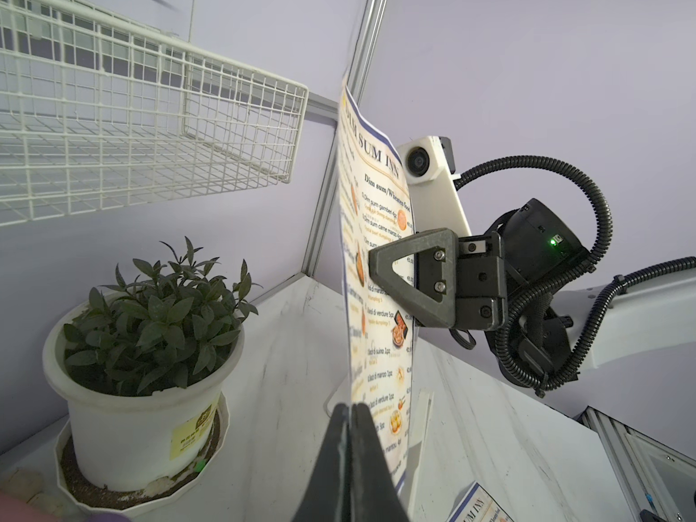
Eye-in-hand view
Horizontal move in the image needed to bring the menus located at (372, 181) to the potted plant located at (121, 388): left.
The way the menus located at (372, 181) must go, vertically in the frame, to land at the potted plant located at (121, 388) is down.
